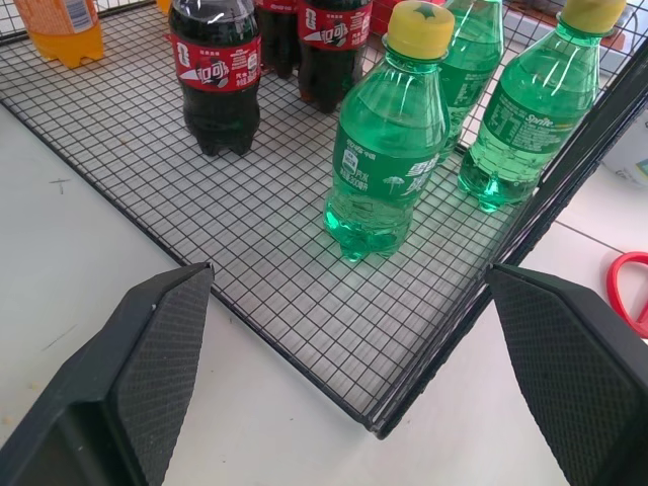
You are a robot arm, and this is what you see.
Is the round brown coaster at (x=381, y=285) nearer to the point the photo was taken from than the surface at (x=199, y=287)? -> No round brown coaster visible
